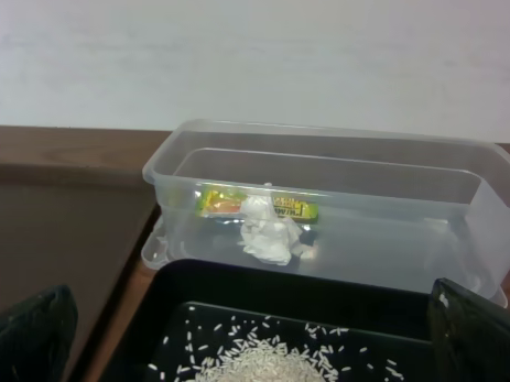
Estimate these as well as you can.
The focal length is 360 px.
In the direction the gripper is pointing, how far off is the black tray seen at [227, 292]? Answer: roughly 153 mm
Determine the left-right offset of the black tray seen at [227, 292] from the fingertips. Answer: 15 mm left
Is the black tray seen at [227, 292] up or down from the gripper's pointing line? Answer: down
